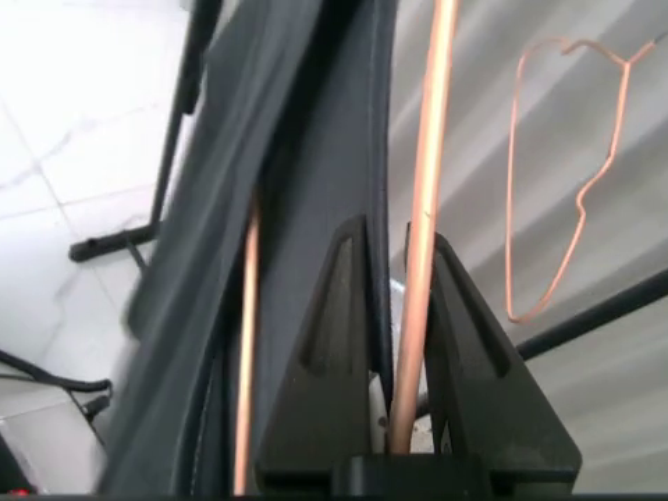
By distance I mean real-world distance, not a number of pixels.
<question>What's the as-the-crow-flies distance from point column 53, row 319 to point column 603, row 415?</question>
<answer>It comes to 52.6 in.</answer>
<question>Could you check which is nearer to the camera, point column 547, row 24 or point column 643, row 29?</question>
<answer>Point column 643, row 29 is in front.</answer>
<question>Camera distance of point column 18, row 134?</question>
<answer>Estimated at 48.4 in.</answer>
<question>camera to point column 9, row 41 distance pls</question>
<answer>It's roughly 53.8 in from the lens.</answer>
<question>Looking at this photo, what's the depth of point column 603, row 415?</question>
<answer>Roughly 43.0 in.</answer>
